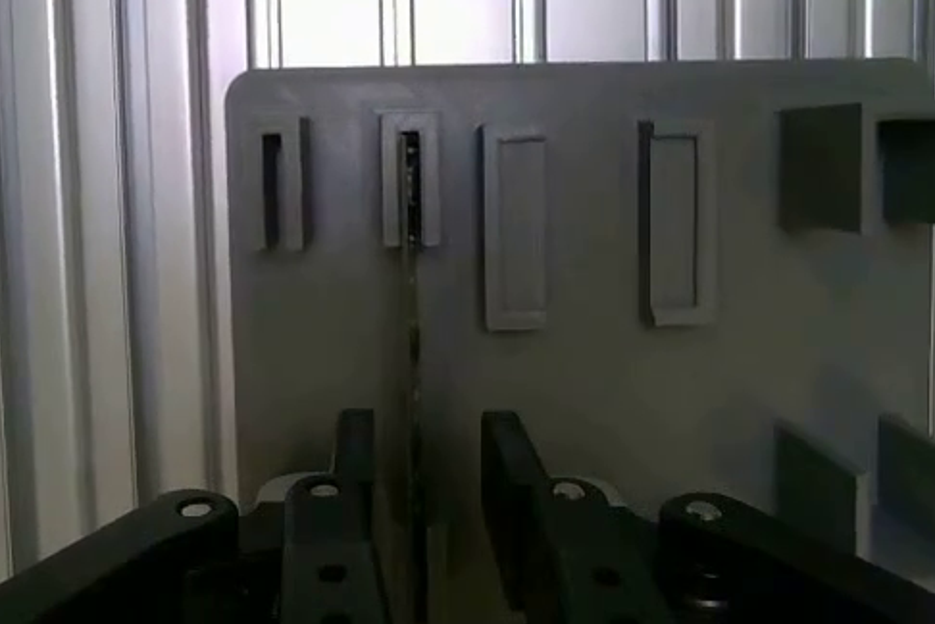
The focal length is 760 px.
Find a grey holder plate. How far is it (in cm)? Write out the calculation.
Pixel: (618, 289)
Opposite edges: (235, 353), (928, 341)
Size in pixels = sqrt((928 - 235)^2 + (353 - 341)^2) = 693 px
Physical size: about 20.8 cm
Distance from the camera = focal length * physical size / size in pixels = 760 * 20.8 / 693 = 22.8 cm
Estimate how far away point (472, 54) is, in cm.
22.5
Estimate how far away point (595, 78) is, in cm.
21.9
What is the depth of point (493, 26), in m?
0.225
